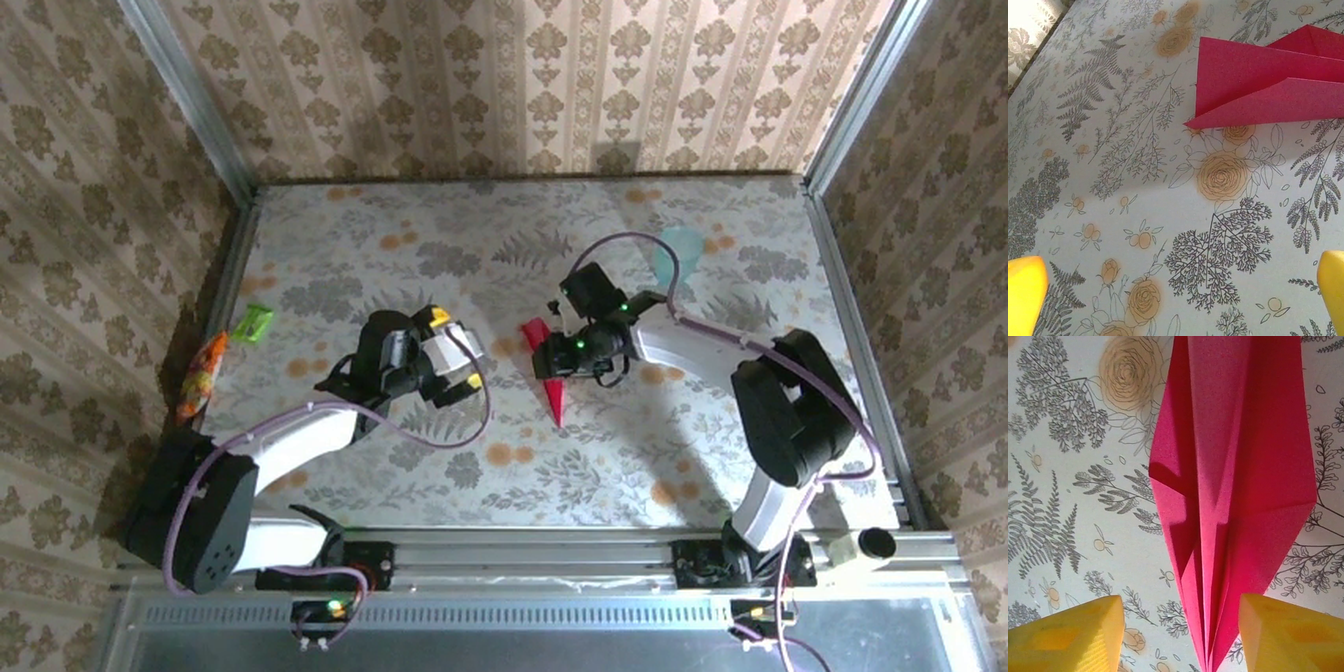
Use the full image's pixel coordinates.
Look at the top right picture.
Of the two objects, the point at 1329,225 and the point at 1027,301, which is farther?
the point at 1329,225

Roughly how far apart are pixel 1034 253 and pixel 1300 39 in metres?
0.29

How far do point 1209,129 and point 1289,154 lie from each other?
2.69 inches

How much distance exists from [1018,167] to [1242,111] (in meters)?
0.29

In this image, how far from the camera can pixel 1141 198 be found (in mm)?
232

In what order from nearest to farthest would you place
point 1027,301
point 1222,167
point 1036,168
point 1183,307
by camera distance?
point 1027,301
point 1183,307
point 1222,167
point 1036,168

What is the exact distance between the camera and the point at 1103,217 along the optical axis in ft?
0.80

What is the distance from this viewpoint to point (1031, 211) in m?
0.29

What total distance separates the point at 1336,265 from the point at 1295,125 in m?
0.13

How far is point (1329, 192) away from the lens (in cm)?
16.7

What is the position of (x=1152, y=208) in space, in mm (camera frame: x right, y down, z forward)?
(-19, 33, 223)

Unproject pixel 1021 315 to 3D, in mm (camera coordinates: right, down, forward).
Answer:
(-47, 44, 81)

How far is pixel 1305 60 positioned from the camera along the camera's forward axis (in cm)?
15.9

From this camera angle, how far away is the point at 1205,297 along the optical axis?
176 mm

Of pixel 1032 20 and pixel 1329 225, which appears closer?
pixel 1329 225

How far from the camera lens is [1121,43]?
34.2 centimetres

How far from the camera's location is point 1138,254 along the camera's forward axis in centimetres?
21.2

